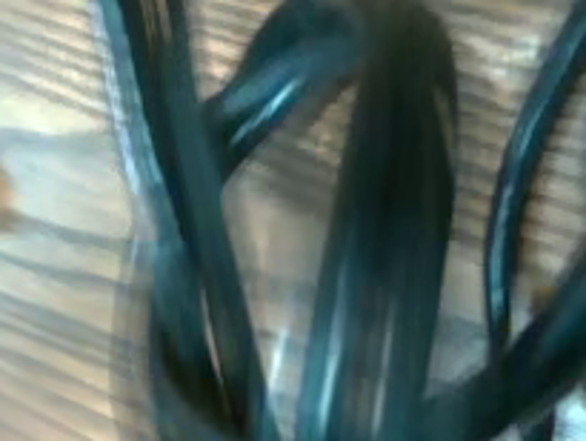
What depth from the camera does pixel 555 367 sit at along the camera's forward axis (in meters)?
0.11

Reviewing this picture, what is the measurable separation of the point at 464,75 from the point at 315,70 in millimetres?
21

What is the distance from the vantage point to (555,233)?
0.12 metres

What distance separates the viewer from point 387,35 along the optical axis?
11.9 centimetres

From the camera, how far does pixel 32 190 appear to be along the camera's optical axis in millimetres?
184

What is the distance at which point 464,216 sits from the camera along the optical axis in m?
0.12

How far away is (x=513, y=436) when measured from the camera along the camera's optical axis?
12.4cm

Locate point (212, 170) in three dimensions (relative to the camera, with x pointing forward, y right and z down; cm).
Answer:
(13.7, -1.2, -0.7)

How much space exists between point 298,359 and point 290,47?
50 mm

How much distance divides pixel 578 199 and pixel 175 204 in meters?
0.06

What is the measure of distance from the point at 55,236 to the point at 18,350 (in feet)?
0.12

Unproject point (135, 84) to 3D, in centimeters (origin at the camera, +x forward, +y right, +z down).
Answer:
(14.8, -2.5, -2.1)

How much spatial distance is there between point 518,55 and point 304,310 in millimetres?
54

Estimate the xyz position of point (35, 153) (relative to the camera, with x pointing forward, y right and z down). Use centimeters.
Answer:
(18.0, -4.9, -1.3)

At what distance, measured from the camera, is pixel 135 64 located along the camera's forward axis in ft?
0.48

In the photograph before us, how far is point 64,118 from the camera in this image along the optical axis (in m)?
0.17

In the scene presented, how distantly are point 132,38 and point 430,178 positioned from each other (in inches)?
2.46

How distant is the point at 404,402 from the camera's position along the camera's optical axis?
0.09m
